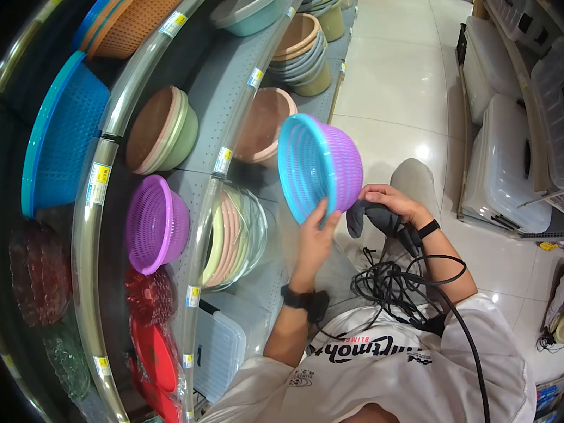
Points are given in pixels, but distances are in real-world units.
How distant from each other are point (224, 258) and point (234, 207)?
0.159m

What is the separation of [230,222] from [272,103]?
2.264 ft

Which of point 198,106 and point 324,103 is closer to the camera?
point 198,106

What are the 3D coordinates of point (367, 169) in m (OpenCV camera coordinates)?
(0.462, -0.229, 1.096)

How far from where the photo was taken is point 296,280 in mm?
387

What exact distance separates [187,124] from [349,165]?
1.453 feet

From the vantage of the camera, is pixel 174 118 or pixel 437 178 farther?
pixel 437 178

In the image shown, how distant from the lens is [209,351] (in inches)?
31.52

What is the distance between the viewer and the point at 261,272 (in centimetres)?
117.4

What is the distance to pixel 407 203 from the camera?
407 millimetres

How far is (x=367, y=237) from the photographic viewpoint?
1.073 metres

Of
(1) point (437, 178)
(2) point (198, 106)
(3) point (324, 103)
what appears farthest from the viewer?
(3) point (324, 103)

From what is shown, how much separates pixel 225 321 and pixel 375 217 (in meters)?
0.706

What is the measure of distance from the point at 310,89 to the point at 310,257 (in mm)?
1019

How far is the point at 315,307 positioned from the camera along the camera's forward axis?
14.92 inches

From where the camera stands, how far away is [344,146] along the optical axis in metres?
0.398

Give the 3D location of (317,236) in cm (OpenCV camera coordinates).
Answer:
(6.3, 4.5, 38.5)

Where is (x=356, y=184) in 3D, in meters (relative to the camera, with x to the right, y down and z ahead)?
(0.148, -0.055, 0.413)

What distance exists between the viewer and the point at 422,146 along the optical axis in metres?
0.974

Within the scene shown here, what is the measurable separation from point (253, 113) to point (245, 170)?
35.1cm

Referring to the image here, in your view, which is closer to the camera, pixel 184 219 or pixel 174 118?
pixel 174 118

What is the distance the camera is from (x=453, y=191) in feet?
2.886

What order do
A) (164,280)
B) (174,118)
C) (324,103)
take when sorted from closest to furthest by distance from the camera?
(174,118) < (164,280) < (324,103)
